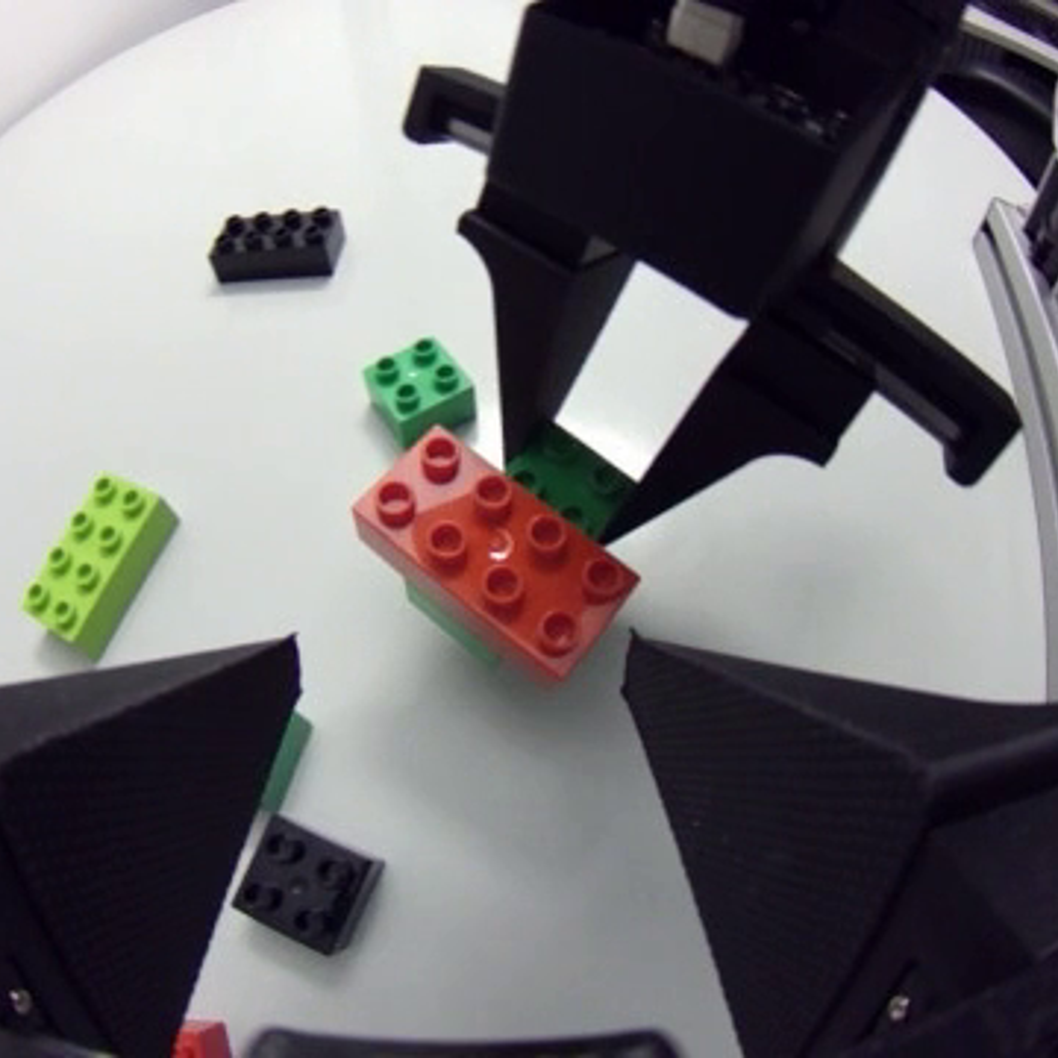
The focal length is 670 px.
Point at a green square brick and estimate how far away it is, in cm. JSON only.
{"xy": [424, 383], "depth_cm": 24.1}
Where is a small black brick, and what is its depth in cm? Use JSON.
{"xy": [307, 880], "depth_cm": 15.2}
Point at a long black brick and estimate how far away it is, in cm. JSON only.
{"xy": [277, 242], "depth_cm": 29.6}
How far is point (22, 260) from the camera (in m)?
0.364
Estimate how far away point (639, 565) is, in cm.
21.5
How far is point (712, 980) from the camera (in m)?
0.141
